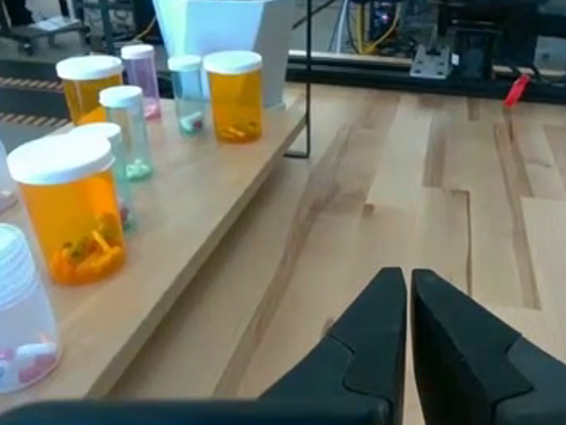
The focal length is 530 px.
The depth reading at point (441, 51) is 0.698 m.
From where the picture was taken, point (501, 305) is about 0.317 m away.
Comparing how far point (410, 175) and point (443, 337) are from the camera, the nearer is point (443, 337).
